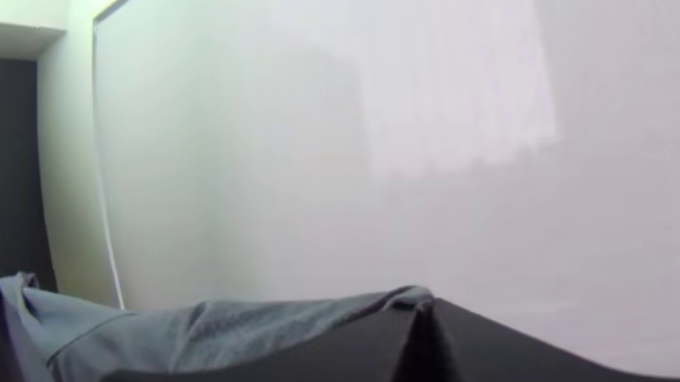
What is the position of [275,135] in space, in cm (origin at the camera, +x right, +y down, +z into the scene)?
(-13.2, -11.1, 92.3)

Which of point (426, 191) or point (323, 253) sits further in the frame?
point (323, 253)

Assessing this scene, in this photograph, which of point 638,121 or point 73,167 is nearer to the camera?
point 638,121

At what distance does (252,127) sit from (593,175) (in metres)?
0.663

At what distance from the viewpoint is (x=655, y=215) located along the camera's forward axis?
58.4cm

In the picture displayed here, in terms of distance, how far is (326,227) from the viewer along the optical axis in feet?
2.880

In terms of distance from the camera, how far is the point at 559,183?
659 mm

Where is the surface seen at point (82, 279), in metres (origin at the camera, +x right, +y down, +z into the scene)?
(-0.913, 0.298, 1.419)

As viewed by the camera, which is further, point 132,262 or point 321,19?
point 132,262

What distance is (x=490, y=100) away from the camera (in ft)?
2.311

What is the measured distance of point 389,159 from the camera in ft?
2.632

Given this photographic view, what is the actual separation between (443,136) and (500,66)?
0.491 ft

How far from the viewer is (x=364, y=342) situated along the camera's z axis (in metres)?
0.071

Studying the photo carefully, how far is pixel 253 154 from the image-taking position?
0.954 metres

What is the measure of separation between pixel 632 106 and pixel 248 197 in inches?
29.53

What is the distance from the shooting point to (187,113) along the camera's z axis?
105.6cm

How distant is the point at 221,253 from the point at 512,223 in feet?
2.105

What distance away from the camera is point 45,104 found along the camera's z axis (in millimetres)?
1514

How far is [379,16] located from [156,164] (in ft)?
2.232

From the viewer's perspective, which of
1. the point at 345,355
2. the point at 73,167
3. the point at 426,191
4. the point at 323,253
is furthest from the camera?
the point at 73,167

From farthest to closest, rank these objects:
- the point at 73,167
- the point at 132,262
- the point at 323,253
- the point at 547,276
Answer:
the point at 73,167 > the point at 132,262 > the point at 323,253 > the point at 547,276

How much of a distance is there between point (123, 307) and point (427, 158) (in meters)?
1.058

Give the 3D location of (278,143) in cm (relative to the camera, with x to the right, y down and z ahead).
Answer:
(-12.5, -9.5, 92.2)
